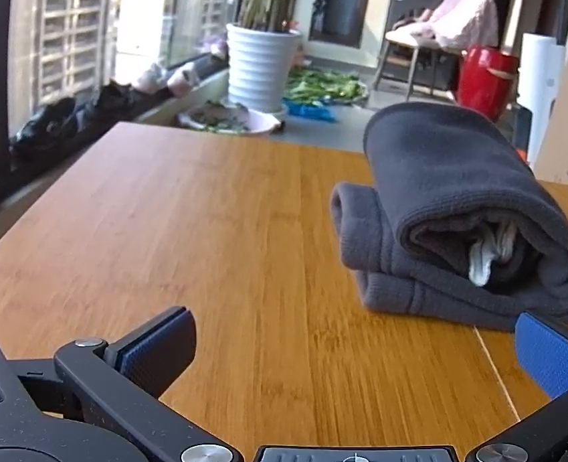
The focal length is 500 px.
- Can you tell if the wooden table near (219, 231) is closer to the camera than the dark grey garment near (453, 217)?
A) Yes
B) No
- B) No
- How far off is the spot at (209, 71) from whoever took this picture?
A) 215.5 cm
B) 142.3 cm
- A) 215.5 cm
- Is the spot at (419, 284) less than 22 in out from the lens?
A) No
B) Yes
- B) Yes
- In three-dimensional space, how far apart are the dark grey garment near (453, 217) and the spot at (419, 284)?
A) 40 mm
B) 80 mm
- A) 40 mm
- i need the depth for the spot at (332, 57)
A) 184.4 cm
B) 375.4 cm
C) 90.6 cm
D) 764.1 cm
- B) 375.4 cm
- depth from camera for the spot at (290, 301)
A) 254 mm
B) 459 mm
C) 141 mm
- A) 254 mm
